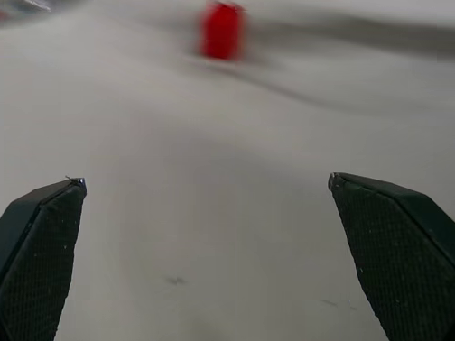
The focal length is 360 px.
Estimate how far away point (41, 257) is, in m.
0.071
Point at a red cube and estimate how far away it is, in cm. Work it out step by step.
Location: (222, 29)
Opposite edges: (220, 58), (224, 3)
Size in pixels = sqrt((224 - 220)^2 + (58 - 3)^2) = 55 px
True size: about 4.2 cm
Depth = focal length * true size / size in pixels = 360 * 4.2 / 55 = 27.5 cm
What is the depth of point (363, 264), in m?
0.086
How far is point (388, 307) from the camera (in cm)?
7.5
